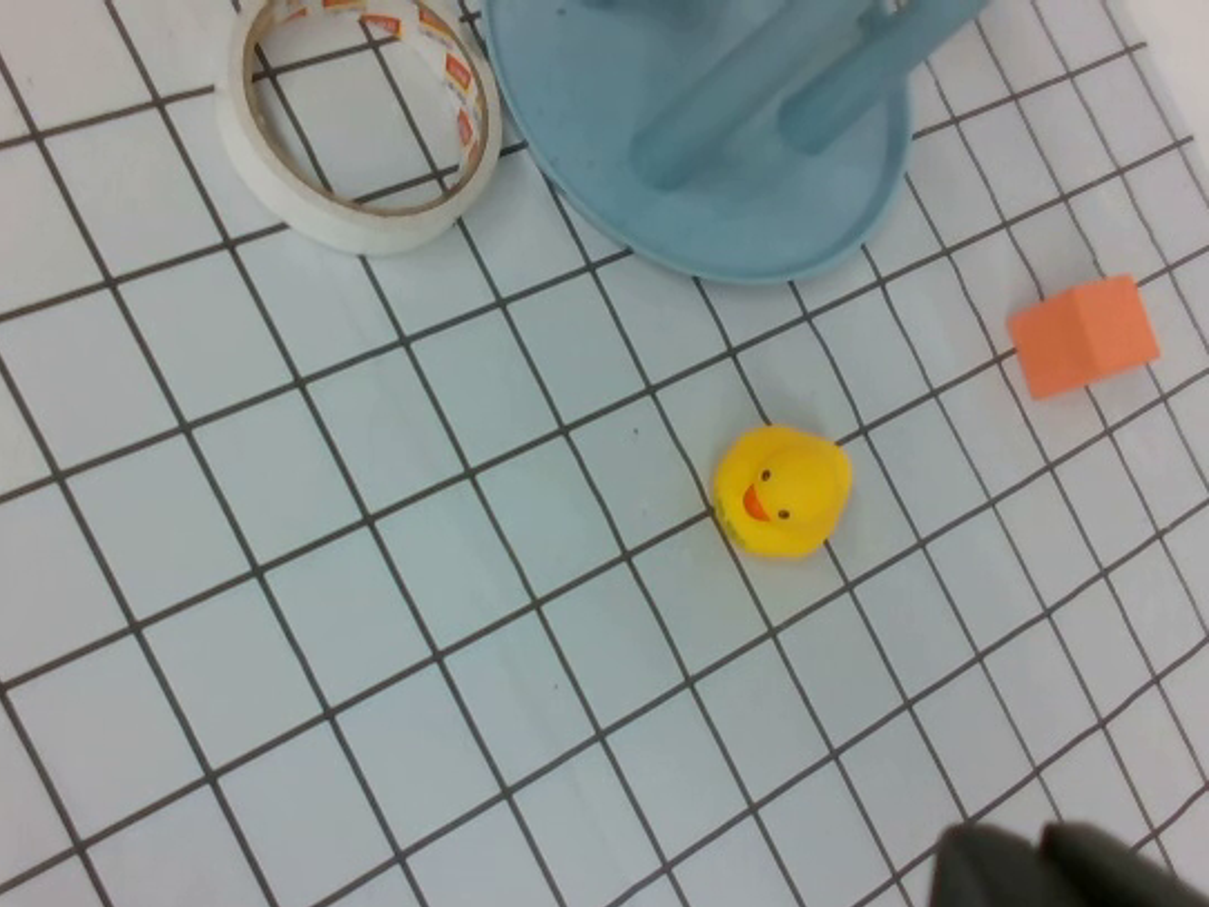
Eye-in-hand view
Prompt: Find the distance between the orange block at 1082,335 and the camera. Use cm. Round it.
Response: about 53 cm

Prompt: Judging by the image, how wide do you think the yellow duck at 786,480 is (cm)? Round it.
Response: about 4 cm

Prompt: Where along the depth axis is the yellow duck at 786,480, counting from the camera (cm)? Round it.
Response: about 45 cm

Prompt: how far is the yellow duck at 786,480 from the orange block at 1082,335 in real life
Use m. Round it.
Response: about 0.17 m

